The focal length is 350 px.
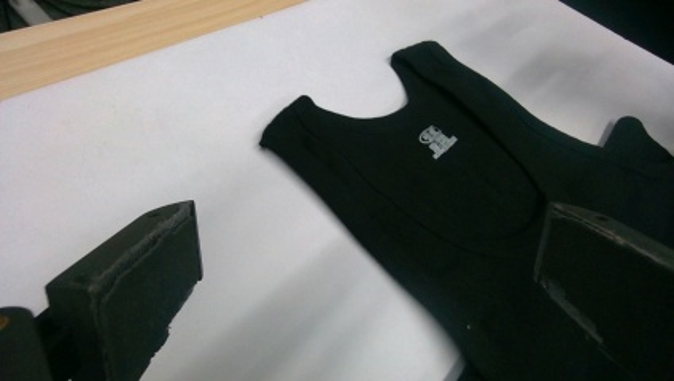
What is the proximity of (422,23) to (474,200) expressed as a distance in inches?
8.79

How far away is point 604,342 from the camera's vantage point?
71mm

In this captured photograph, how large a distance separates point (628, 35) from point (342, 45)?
440 millimetres

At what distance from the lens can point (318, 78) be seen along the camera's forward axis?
0.278 m

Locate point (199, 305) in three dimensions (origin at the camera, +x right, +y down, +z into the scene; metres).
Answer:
(-0.067, 0.056, 0.168)

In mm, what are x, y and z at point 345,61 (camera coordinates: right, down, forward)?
(8, -113, 299)

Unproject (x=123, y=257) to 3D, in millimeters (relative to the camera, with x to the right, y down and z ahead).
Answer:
(-38, 12, 61)

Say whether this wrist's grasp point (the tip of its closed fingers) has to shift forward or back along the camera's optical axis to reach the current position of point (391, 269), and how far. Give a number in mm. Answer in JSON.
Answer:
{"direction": "forward", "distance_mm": 85}

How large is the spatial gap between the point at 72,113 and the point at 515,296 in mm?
293

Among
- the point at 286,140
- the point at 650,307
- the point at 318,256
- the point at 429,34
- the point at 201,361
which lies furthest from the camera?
the point at 429,34

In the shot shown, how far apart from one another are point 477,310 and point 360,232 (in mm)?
79

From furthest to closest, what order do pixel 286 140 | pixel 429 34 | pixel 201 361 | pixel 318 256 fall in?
pixel 429 34, pixel 286 140, pixel 318 256, pixel 201 361

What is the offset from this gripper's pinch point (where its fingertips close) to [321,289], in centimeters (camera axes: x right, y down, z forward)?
(-1.8, 4.6, 7.1)

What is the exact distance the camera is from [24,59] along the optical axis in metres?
0.257

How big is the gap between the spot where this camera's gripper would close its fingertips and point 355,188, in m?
0.110

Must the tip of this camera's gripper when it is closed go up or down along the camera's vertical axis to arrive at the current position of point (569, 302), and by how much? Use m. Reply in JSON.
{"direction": "down", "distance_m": 0.018}

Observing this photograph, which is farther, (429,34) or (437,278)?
(429,34)

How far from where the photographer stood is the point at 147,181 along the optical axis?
0.650 feet

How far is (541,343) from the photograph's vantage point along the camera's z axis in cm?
19.1

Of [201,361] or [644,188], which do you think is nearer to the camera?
[201,361]

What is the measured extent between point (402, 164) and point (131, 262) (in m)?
0.202

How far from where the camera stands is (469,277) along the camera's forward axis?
204 mm

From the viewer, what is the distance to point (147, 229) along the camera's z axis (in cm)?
7.3

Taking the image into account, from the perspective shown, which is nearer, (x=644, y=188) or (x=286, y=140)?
(x=286, y=140)

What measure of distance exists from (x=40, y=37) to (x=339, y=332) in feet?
1.051

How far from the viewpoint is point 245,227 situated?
7.68 inches

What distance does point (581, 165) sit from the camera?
0.919 feet
